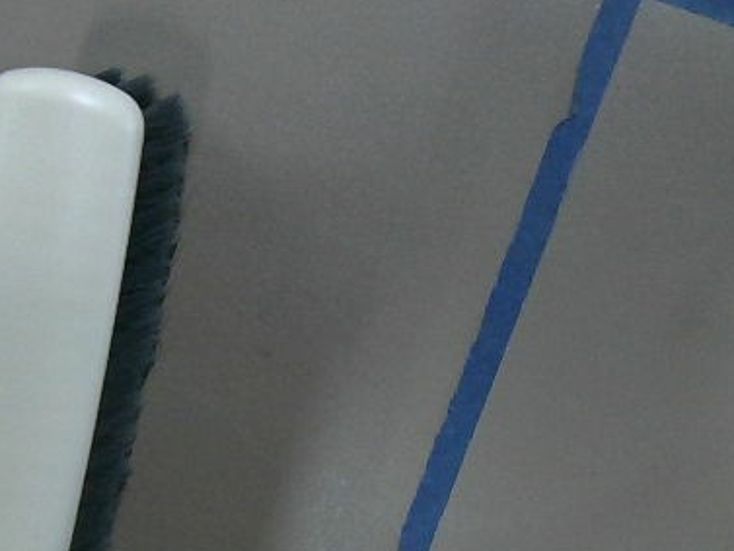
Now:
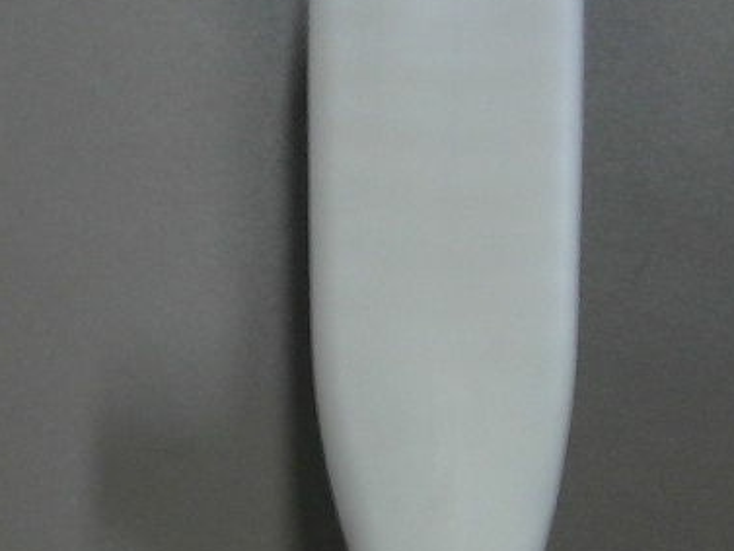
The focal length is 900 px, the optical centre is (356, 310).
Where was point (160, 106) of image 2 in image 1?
out of view
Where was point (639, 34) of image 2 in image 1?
[192, 197]
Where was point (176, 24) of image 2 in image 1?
out of view
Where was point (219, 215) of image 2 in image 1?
out of view
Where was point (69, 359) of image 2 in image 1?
out of view
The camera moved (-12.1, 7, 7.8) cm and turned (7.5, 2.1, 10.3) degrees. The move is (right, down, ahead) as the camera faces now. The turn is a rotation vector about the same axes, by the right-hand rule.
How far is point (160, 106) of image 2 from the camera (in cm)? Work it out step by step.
Match in image 1: out of view, so can't triangulate
Depth by eye ≈ 19.2 cm
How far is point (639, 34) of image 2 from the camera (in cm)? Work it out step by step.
Match in image 1: (192, 197)
Lens distortion: small
Corrected for the turn = (192, 197) rotated by (-7.5, -2.1, -10.3) degrees = (152, 348)
Parallax in x = 152 − 639 = -487 px
Pixels from centre = 152 − 356 = -204 px
Depth = (focal length × move right − pixels from centre × move ahead) ÷ parallax = (900 × (-12.1) − (-204) × 7.8) ÷ (-487) = (-10890 − (-1591.2)) ÷ (-487) = -9298.8 ÷ (-487) = 19.1 cm
